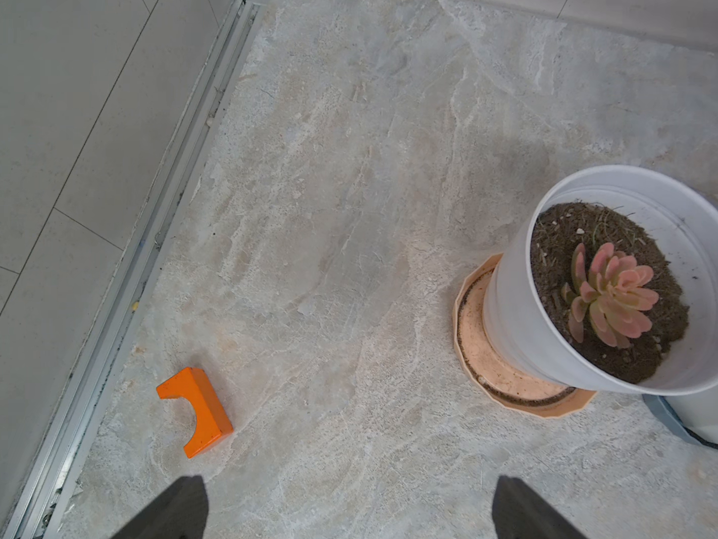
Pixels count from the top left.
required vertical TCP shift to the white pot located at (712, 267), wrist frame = 0.01 meters up.
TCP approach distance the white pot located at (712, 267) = 0.13 meters.
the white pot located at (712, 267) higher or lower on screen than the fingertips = Higher.
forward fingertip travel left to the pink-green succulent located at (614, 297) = 0.13 meters.
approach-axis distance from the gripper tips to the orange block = 0.15 meters.
